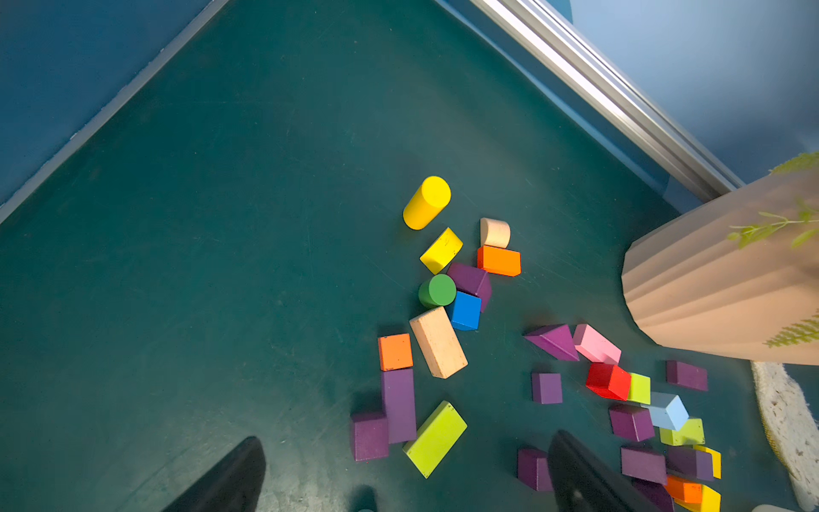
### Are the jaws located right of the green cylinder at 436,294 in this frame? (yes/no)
no

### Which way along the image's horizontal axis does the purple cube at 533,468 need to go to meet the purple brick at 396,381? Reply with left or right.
left

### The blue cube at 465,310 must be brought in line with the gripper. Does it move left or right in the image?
left

